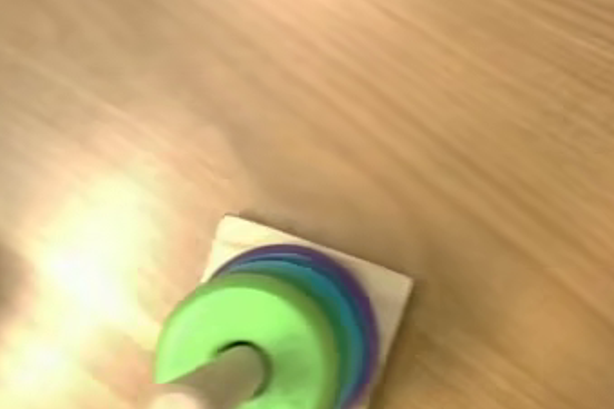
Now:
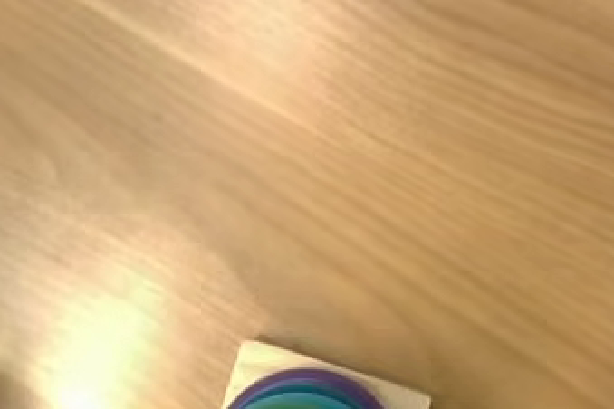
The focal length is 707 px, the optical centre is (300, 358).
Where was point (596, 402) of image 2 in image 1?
[589, 303]
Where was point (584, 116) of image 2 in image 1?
[606, 2]
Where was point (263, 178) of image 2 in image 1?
[267, 48]
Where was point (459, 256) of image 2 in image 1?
[463, 143]
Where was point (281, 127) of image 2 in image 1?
out of view
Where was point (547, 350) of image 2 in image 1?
[545, 246]
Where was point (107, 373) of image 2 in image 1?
[98, 244]
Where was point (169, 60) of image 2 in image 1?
out of view
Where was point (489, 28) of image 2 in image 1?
out of view
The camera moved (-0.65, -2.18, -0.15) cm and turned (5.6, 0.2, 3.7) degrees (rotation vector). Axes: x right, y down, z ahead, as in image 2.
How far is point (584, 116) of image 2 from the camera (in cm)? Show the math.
Match in image 1: (606, 2)
Lens distortion: too large to triangulate
Estimated depth ≈ 30.3 cm
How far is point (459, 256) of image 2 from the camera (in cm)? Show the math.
Match in image 1: (463, 143)
Lens distortion: small
Without the rotation = (463, 143) rotated by (-5.6, -0.2, -3.7) degrees = (445, 207)
Shift in y = 207 - 256 = -49 px
Pixels from centre = 207 - 358 = -151 px
Depth = (focal length * move down - pixels from centre * move ahead) / shift = (707 * (-2.18) - (-151) * (-0.15)) / (-49) = (-1541.26 - 22.65) / (-49) = -1563.91 / (-49) = 31.9 cm
